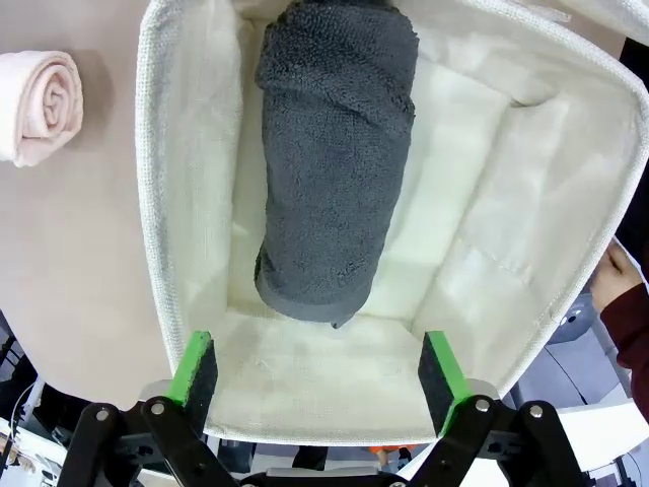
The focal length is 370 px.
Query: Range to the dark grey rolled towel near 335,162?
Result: 170 millimetres
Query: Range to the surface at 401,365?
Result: 307 millimetres
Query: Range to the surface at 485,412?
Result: 89 millimetres
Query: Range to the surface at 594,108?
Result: 152 millimetres
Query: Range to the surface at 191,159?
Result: 167 millimetres
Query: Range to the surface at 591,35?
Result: 185 millimetres
